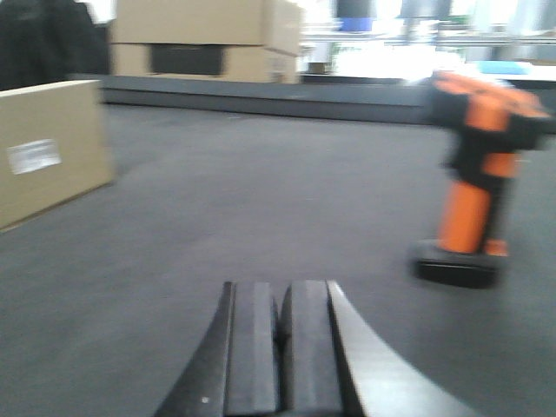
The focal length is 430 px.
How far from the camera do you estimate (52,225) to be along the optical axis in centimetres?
50.8

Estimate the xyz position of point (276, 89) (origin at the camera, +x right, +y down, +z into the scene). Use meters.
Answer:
(-0.004, -0.226, 0.923)

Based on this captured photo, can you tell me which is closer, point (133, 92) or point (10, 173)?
point (10, 173)

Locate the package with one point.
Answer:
(49,153)

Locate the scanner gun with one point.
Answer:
[473,174]

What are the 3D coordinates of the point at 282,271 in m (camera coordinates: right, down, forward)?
(0.004, 0.074, 0.416)

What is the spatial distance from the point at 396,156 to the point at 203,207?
15.65 inches

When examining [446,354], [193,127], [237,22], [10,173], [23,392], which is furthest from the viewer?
[237,22]

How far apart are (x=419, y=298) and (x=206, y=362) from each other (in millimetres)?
329

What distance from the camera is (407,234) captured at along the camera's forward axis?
49.6cm

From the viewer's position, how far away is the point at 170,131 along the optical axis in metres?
0.967

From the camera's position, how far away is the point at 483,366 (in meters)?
0.307

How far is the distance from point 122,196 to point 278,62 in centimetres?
91.0

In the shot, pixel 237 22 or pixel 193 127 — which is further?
pixel 237 22

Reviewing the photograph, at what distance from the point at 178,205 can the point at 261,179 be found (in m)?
0.153

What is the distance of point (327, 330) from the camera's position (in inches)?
3.78

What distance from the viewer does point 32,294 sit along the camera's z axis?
1.245ft

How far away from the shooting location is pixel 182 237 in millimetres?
486

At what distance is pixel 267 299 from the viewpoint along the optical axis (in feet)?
0.339

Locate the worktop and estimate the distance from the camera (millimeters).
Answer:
(261,199), 598 millimeters
